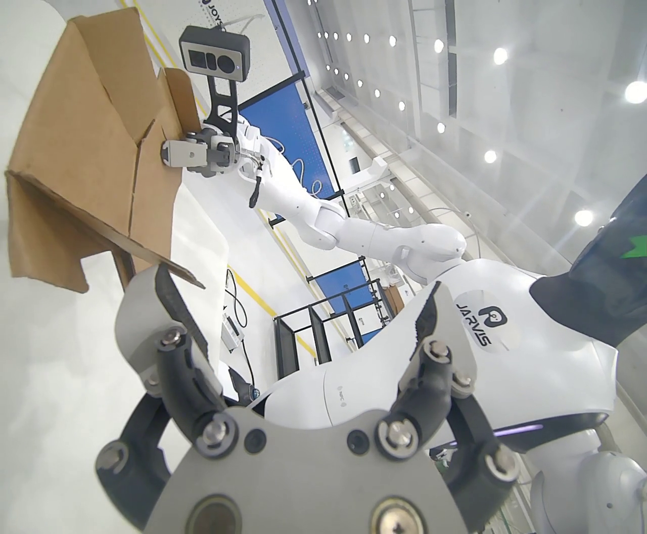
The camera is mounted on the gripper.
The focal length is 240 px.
<question>I'm trying to figure out how much farther back pixel (545,238) is than pixel (119,291). Any idea in m? Leave out the unit.</question>
<answer>3.33</answer>
<question>Range to pixel (170,104) in m? Leave out the unit.</question>
<answer>0.20</answer>
<question>Find the depth of pixel (452,115). (in m) Leave out the unit.</question>
<answer>4.25</answer>
